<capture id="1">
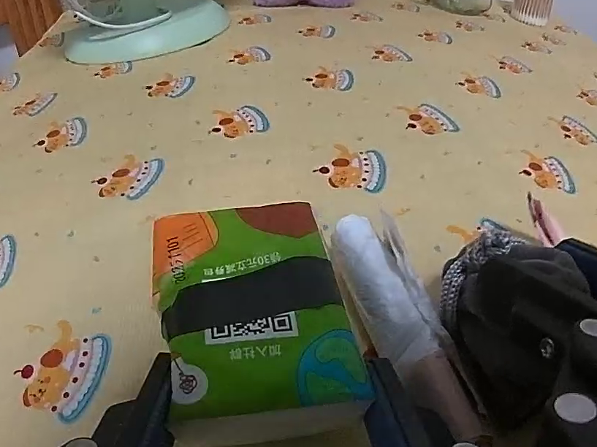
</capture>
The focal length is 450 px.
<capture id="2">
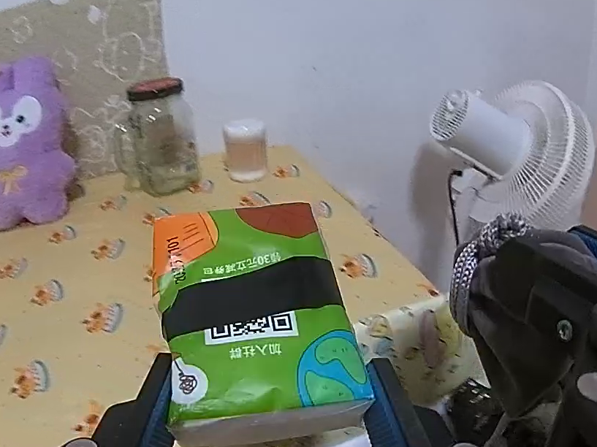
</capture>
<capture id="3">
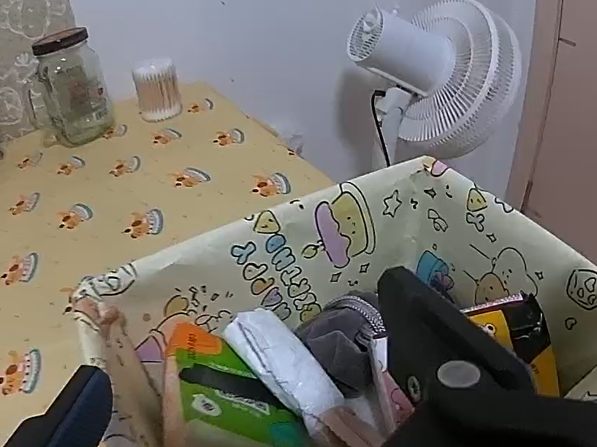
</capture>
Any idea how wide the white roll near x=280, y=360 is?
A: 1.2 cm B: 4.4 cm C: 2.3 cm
C
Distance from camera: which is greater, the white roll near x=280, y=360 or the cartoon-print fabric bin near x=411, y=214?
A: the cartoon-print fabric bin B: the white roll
A
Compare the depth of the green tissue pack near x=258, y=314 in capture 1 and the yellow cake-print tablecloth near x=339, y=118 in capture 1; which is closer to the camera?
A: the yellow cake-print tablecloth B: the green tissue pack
B
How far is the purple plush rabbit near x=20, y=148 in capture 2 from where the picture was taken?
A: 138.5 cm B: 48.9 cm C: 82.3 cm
B
